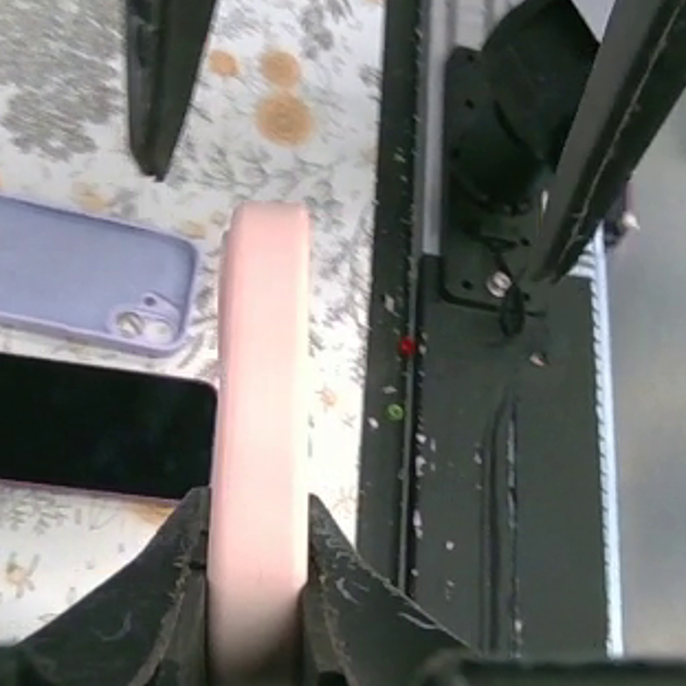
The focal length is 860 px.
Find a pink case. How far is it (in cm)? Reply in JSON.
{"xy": [258, 530], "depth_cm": 10.3}
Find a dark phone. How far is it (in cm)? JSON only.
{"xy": [29, 421], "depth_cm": 45.3}
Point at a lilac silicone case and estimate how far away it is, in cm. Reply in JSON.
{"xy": [9, 260], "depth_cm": 48.3}
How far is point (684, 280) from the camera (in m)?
0.588
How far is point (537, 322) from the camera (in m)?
0.548
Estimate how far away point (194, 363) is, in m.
0.492
